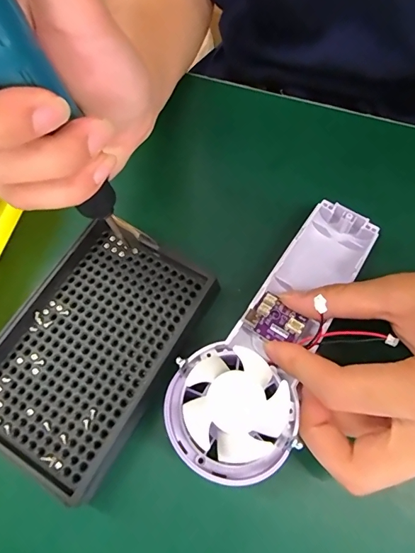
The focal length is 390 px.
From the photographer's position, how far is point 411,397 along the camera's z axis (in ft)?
0.519

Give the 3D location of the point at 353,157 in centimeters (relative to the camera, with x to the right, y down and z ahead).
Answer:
(11.0, -9.0, 28.5)

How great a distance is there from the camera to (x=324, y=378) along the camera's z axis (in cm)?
17.2

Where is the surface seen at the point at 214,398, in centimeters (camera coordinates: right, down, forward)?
(0.4, 5.4, 18.1)

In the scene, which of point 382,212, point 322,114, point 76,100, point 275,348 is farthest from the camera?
point 322,114

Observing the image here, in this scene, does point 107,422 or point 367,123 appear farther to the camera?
point 367,123

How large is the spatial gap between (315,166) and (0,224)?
22.4cm

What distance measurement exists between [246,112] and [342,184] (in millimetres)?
97

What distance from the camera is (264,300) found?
0.217 metres

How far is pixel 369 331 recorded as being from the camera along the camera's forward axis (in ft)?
0.642

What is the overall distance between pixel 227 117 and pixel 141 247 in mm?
138

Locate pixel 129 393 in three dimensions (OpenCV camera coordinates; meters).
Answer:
(-0.042, 0.063, 0.223)

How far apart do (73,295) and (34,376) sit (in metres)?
0.049

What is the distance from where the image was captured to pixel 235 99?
31.0 cm

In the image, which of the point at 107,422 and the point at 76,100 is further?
the point at 107,422

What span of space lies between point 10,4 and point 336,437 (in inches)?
8.21

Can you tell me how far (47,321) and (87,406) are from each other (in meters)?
0.056

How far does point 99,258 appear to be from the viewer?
0.828 feet

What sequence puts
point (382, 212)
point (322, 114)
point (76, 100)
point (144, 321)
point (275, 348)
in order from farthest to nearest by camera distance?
point (322, 114)
point (382, 212)
point (144, 321)
point (275, 348)
point (76, 100)

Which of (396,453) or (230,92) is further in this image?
(230,92)

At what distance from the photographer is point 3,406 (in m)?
0.225

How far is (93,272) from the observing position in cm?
24.9

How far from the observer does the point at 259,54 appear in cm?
35.0
